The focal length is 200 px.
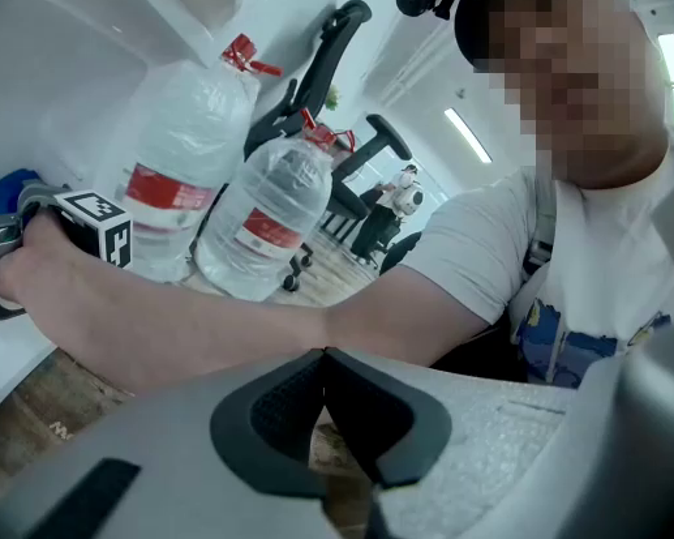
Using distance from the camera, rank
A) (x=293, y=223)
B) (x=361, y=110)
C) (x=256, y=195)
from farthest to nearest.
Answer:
1. (x=361, y=110)
2. (x=293, y=223)
3. (x=256, y=195)

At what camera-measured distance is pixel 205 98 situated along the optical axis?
0.184 meters

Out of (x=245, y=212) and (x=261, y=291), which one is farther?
(x=261, y=291)

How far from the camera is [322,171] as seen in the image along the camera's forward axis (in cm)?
44.3

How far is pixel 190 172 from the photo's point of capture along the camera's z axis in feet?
0.800

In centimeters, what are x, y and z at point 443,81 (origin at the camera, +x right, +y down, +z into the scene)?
(169.3, -279.8, 204.0)

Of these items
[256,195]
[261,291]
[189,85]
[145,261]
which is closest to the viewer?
[189,85]

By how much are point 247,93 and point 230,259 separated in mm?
367

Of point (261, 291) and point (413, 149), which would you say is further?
point (413, 149)

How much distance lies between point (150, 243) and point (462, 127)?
395.6 cm

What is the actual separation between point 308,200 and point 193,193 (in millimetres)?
254

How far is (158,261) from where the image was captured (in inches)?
11.63

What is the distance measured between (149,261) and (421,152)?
472.1cm

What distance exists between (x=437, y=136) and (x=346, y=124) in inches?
72.06

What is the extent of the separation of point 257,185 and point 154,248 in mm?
248

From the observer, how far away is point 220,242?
1.452ft

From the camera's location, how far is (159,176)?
0.685 feet

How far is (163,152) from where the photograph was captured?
0.191m

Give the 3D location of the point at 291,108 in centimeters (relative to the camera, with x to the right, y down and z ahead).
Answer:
(-16.8, -60.1, 59.1)

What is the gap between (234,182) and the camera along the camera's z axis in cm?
42.7

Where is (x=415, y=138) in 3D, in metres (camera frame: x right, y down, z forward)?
(1.684, -2.695, 3.488)

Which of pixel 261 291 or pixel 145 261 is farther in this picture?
pixel 261 291

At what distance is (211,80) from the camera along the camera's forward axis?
0.176m
